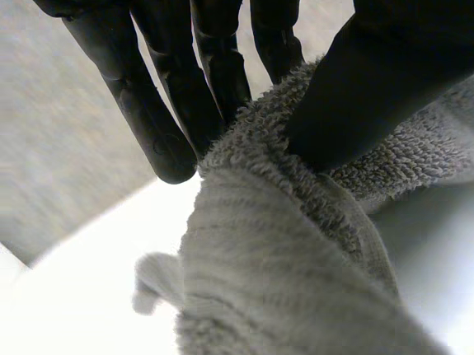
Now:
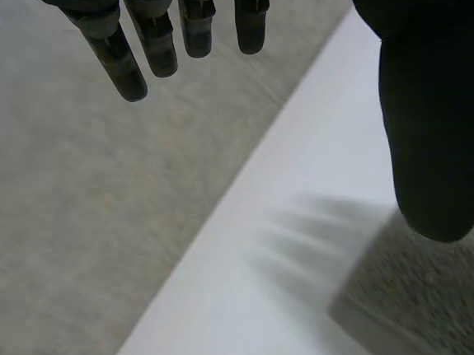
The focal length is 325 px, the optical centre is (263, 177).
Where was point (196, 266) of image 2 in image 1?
[128, 197]
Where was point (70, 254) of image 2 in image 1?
[47, 156]
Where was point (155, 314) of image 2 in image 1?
[89, 218]
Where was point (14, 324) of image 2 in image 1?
out of view
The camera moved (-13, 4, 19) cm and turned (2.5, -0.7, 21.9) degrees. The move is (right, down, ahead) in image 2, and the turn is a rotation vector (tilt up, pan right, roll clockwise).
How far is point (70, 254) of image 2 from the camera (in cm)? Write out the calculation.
Same point in image 1: (47, 156)
Lens distortion: small
Corrected for the turn = (47, 156) rotated by (-2.5, 0.7, -21.9) degrees = (62, 251)
Shift in x = 62 − 70 = -8 px, too small to triangulate
Depth by eye ≈ 45.4 cm
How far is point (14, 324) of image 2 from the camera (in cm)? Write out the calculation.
Same point in image 1: out of view, so can't triangulate
Depth by eye ≈ 43.2 cm
